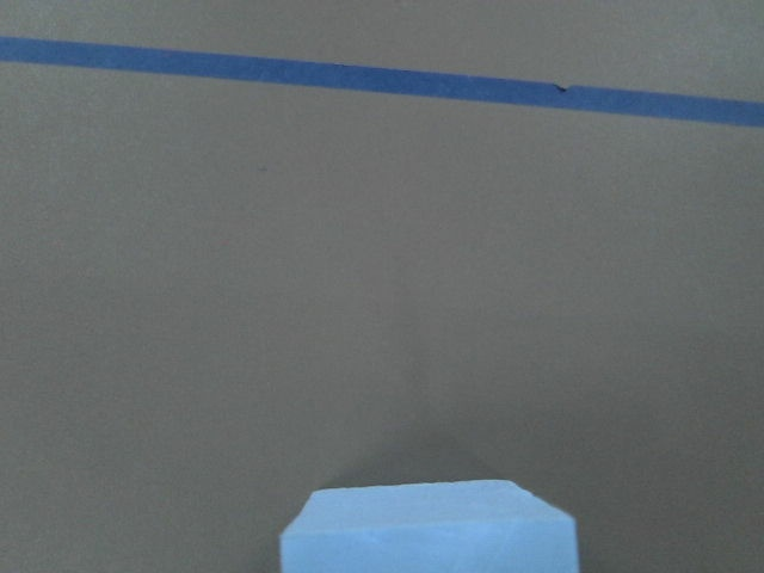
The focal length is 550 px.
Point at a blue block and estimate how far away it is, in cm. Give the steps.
Location: (430, 530)
Endpoints: (288, 526), (575, 526)
Size in pixels = 575 - 288 = 287 px
Real size ≈ 6.1 cm
Distance = focal length * real size / size in pixels = 550 * 6.1 / 287 = 11.7 cm
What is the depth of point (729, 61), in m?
0.207
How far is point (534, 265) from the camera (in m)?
0.190
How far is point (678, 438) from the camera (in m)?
0.179
